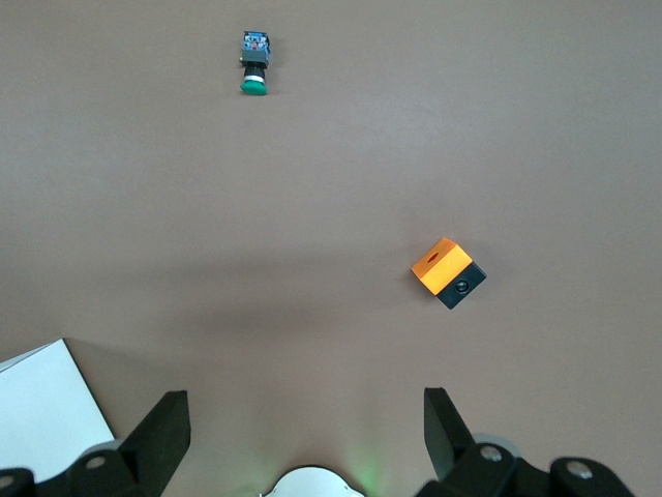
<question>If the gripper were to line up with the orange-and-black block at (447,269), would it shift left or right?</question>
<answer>Right for the orange-and-black block at (447,269).</answer>
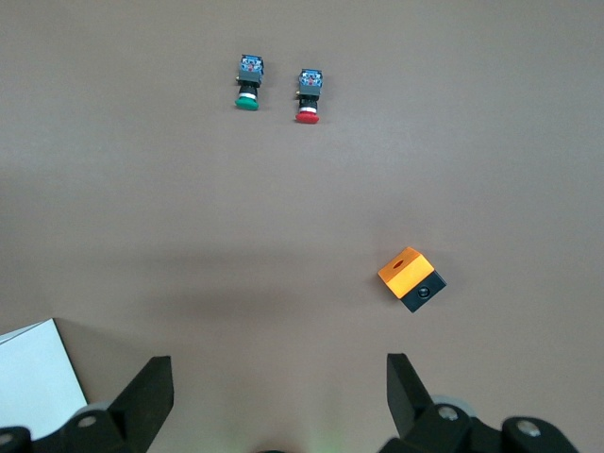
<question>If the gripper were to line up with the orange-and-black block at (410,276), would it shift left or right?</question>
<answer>Right for the orange-and-black block at (410,276).</answer>
